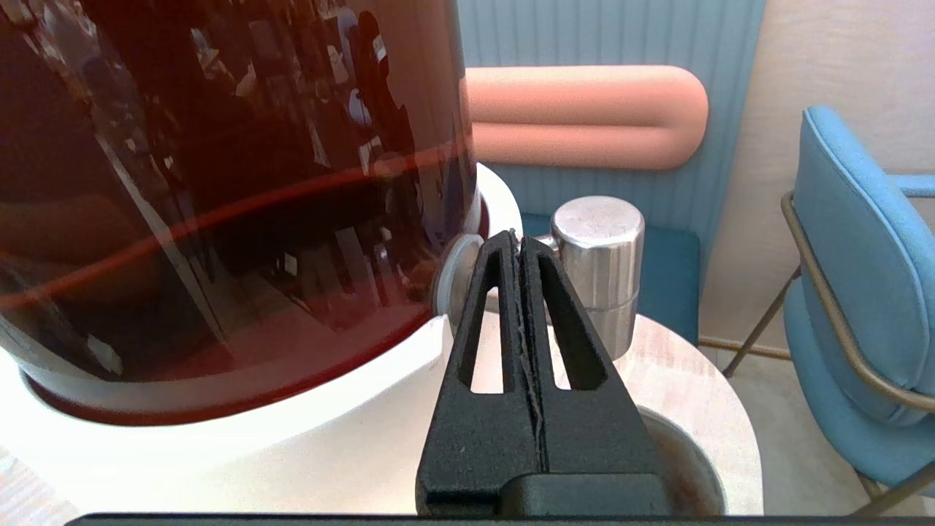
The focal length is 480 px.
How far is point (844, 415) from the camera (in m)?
0.740
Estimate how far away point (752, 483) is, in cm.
32.8
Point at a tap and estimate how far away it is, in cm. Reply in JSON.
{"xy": [599, 269], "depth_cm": 11.9}
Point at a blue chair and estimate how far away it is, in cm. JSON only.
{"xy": [862, 291], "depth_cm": 60.4}
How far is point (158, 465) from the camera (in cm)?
11.0
